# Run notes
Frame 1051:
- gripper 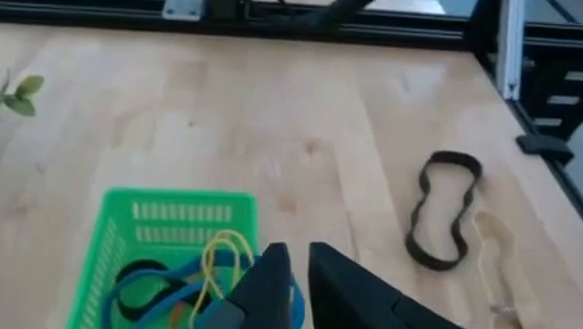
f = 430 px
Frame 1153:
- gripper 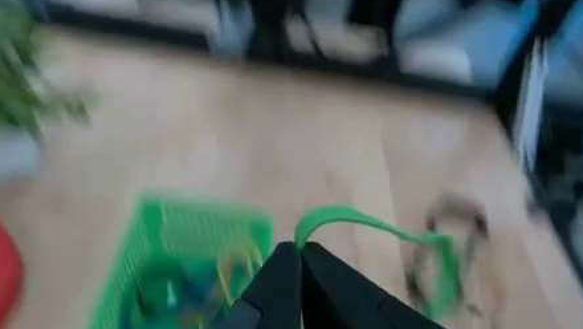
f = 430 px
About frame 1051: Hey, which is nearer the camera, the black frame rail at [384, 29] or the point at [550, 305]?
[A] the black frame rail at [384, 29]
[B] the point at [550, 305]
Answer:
[B]
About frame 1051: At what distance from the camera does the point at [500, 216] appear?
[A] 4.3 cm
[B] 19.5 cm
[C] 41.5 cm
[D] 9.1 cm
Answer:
[C]
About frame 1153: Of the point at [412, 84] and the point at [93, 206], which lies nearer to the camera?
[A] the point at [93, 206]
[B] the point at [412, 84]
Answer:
[A]
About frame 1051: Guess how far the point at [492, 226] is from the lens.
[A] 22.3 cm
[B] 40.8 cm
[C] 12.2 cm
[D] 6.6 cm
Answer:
[B]
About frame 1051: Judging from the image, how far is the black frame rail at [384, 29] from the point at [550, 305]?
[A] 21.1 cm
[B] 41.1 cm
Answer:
[B]
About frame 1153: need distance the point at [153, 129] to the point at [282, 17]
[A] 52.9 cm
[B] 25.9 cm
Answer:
[B]
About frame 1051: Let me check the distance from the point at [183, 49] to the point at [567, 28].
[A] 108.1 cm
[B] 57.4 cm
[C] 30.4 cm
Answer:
[B]
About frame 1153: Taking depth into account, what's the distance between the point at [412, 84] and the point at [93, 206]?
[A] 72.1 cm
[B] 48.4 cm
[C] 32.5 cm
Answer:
[B]
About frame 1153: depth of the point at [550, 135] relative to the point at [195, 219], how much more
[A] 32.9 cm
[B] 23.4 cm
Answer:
[A]
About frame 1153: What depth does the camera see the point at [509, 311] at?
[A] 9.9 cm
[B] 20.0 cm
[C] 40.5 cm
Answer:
[C]
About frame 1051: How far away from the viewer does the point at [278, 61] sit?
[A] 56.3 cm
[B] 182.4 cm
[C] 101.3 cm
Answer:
[A]
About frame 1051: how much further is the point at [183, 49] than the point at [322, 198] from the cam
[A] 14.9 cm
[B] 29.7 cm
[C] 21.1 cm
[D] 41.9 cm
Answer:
[A]
